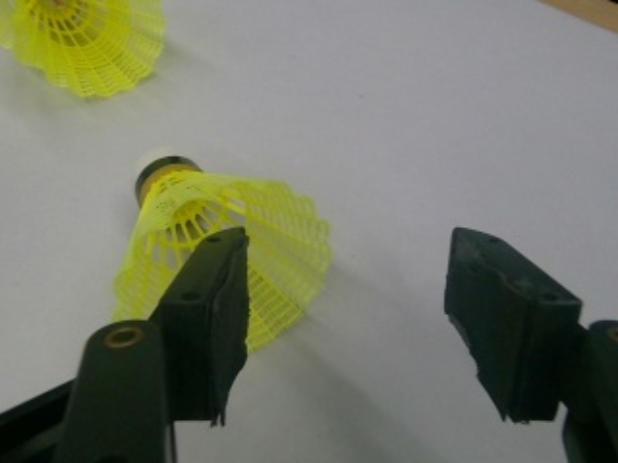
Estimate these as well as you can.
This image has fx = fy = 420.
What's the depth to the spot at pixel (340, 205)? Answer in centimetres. 17.9
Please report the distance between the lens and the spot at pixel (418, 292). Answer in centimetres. 15.8
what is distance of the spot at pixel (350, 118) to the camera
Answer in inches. 8.3
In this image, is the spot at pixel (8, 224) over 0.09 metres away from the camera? Yes.
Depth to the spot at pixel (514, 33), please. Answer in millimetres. 270
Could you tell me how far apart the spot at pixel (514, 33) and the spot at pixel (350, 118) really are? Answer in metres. 0.146
